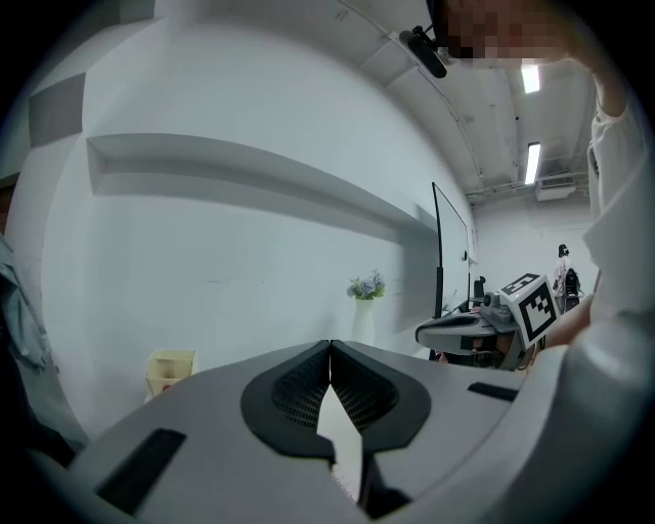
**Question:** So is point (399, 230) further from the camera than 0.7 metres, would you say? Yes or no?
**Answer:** yes

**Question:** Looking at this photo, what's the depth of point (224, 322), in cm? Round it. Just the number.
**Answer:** 48

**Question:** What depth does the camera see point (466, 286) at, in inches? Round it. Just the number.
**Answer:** 51

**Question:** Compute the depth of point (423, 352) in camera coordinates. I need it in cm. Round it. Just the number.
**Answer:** 131

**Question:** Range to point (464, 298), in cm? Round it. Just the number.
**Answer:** 124

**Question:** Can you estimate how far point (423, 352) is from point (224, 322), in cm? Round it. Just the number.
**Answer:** 175

